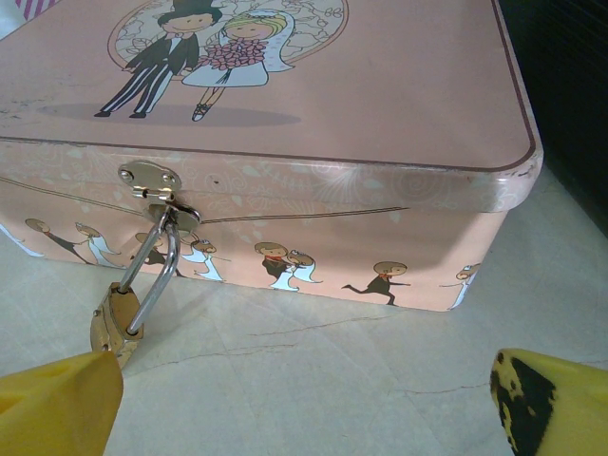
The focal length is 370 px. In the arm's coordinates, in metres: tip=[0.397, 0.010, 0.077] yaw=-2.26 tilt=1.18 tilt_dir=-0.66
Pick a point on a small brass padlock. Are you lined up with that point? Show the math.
Small brass padlock: at (115, 324)
Where the gripper would land, going straight down: (316, 433)
Error right in the picture ≈ -0.080 m
Error up in the picture ≈ 0.035 m
Picture right, in the arm's axes = (cos(yaw), sin(yaw)) = (cos(-2.26), sin(-2.26)) = (-0.636, -0.772)
Picture up, in the arm's axes = (-sin(yaw), cos(yaw)) = (0.772, -0.636)
Move = error right * picture right + error up * picture up = -0.080 * (-0.636, -0.772) + 0.035 * (0.772, -0.636) = (0.078, 0.040) m
New position = tip + move = (0.397, 0.010) + (0.078, 0.040) = (0.475, 0.050) m
Length of the move = sqrt(0.078^2 + 0.040^2) = 0.088 m
Lined up (within 0.02 m)? 0.088 >= 0.02, so no
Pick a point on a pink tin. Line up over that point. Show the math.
Pink tin: at (313, 105)
Where the gripper would land, going straight down: (316, 433)
Error right in the picture ≈ 0.005 m
Error up in the picture ≈ 0.082 m
Picture right, in the arm's axes = (cos(yaw), sin(yaw)) = (cos(-2.26), sin(-2.26)) = (-0.636, -0.772)
Picture up, in the arm's axes = (-sin(yaw), cos(yaw)) = (0.772, -0.636)
Move = error right * picture right + error up * picture up = 0.005 * (-0.636, -0.772) + 0.082 * (0.772, -0.636) = (0.060, -0.056) m
New position = tip + move = (0.397, 0.010) + (0.060, -0.056) = (0.457, -0.046) m
Length of the move = sqrt(0.060^2 + (-0.056)^2) = 0.082 m
Lined up before moving (within 0.02 m)? 0.082 >= 0.02, so no
